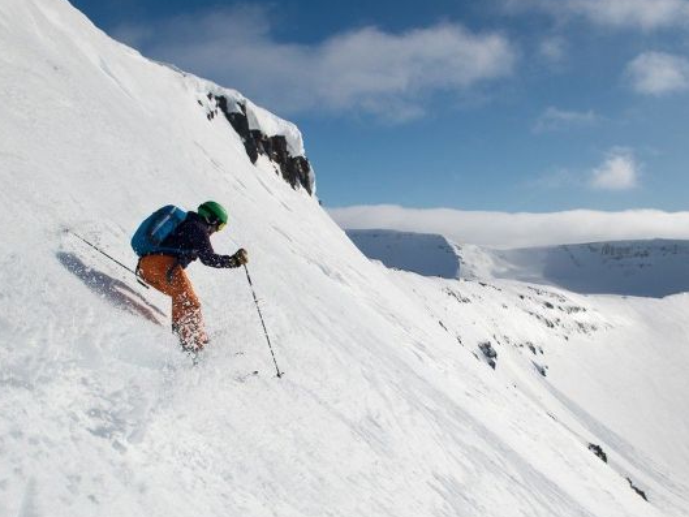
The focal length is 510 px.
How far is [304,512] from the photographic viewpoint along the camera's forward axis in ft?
16.2

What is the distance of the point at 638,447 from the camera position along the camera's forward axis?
52570mm

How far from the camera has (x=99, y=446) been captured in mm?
4381

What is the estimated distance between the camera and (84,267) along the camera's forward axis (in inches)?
278

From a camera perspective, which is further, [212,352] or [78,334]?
[212,352]

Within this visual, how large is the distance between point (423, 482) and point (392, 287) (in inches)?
831

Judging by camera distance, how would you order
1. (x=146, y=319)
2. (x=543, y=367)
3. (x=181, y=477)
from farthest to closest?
(x=543, y=367)
(x=146, y=319)
(x=181, y=477)

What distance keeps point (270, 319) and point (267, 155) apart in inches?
1204

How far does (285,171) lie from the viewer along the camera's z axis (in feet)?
130

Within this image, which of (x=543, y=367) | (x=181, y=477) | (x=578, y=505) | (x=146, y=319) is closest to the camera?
(x=181, y=477)

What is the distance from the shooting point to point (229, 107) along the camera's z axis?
3656 cm

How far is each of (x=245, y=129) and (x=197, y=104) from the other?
18.9 feet

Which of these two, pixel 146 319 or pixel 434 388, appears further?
pixel 434 388

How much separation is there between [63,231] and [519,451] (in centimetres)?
991

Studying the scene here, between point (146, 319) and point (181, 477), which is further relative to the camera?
point (146, 319)

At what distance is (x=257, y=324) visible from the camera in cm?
872

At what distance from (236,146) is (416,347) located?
21957 mm

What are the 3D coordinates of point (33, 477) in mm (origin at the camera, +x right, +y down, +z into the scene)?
(-2123, 1510, 3775)

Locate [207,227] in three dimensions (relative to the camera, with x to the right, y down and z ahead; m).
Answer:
(-2.03, -0.47, 7.93)

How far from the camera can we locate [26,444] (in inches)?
158

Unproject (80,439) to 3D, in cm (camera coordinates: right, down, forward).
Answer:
(-209, 145, 434)

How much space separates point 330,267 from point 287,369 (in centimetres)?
1167

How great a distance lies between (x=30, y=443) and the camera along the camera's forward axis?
4037mm
